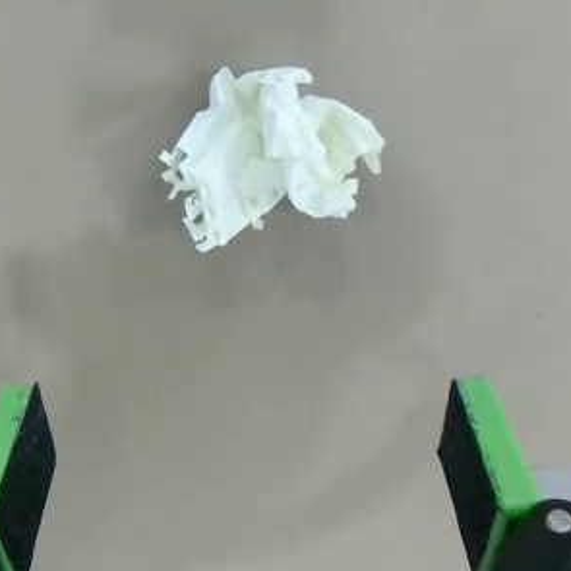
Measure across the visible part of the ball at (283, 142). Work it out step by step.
Physical span: about 7.3 cm
Edge pixels: (162, 172), (369, 122)
Apparent span = sqrt((369 - 162)^2 + (172 - 122)^2) = 213 px
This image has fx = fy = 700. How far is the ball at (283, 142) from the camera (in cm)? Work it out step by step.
Distance from the camera = focal length * physical span / apparent span = 700 * 7.3 / 213 = 24.0 cm
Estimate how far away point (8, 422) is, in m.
0.12
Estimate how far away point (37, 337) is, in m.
0.25
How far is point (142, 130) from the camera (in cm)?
24.8
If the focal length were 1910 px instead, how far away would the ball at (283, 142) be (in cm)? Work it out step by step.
Distance from the camera = focal length * physical span / apparent span = 1910 * 7.3 / 213 = 65.5 cm
